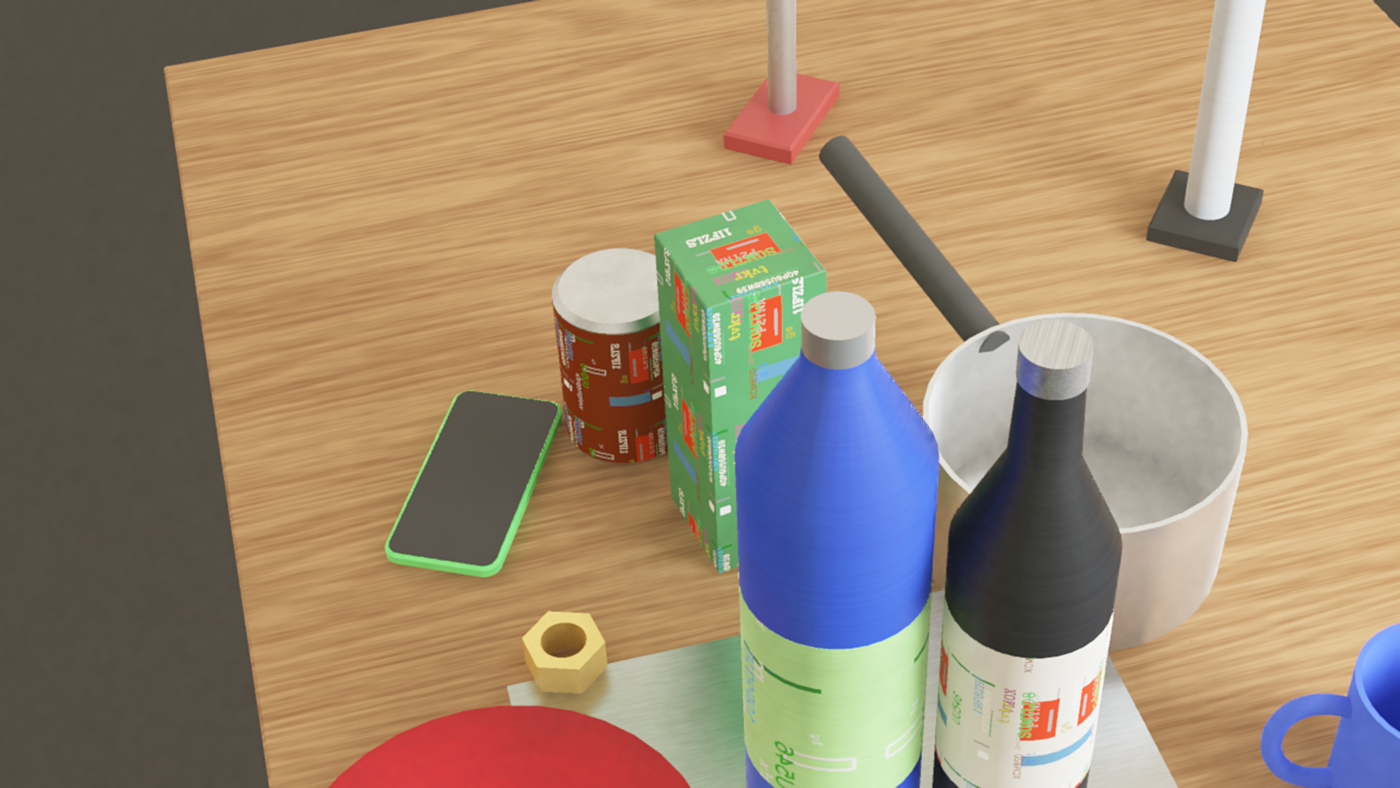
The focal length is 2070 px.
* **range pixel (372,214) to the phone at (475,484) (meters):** 0.28
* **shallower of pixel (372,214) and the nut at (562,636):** nut at (562,636)
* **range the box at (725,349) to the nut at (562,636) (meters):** 0.19
